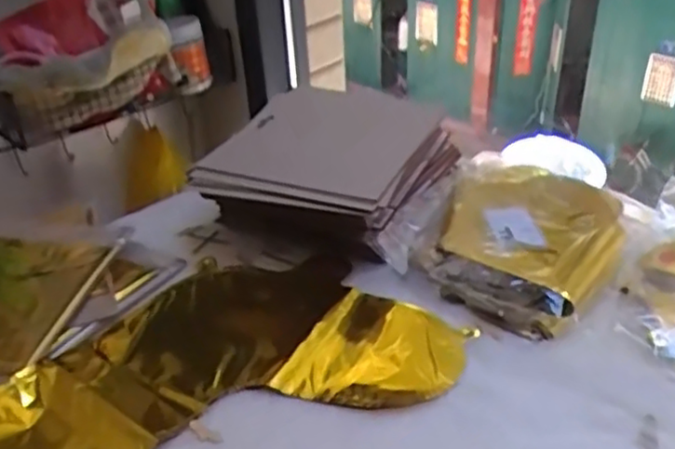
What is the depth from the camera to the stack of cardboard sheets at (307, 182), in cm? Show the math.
Edges: (188, 175), (458, 152)
Real span across the line of sight ≈ 25.3 cm
Span in pixels = √((458 - 188)² + (175 - 152)²) = 271 px
Focal length ≈ 690 px
Depth = focal length × real span / span in pixels = 690 × 25.3 / 271 = 64.4 cm
